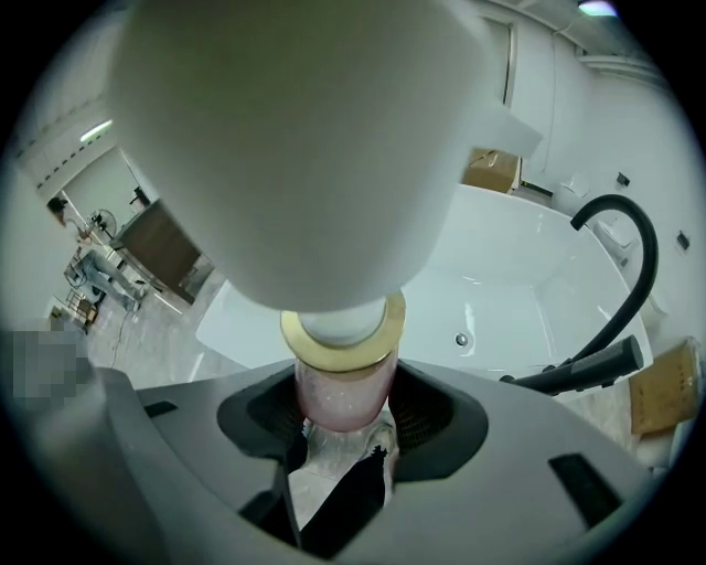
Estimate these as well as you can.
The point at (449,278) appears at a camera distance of 70 cm.
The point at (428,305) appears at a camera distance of 65 cm.
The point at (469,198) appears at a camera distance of 51 cm.
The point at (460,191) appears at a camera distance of 51 cm.
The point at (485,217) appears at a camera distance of 51 cm.
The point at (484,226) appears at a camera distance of 53 cm.
